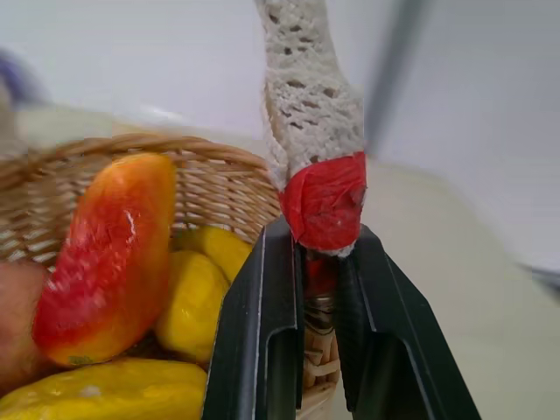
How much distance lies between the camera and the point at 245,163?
216 mm

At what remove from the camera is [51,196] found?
0.205 m

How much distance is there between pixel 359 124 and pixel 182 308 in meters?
0.137

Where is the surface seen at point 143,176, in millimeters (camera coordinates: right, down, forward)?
(-67, -17, 175)

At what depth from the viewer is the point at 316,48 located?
6.8 cm

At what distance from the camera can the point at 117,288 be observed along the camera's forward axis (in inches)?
5.83

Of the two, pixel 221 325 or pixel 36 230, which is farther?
pixel 36 230

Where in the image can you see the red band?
(326, 200)

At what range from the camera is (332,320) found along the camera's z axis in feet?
0.254

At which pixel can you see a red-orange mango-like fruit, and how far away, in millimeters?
(104, 255), 149 millimeters

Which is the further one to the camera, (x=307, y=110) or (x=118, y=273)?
(x=118, y=273)

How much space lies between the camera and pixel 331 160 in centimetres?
6.3

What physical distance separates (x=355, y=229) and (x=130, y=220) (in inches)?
4.81

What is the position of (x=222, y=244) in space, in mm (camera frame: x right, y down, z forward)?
(-33, 22, 214)

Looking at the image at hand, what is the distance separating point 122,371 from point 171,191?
89mm

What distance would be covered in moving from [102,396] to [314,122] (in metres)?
0.131

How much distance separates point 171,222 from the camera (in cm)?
18.4

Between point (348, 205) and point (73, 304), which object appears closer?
point (348, 205)

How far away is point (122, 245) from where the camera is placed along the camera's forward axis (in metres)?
0.153

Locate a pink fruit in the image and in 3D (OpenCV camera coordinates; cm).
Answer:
(13, 325), at (-11.9, 5.3, 15.5)
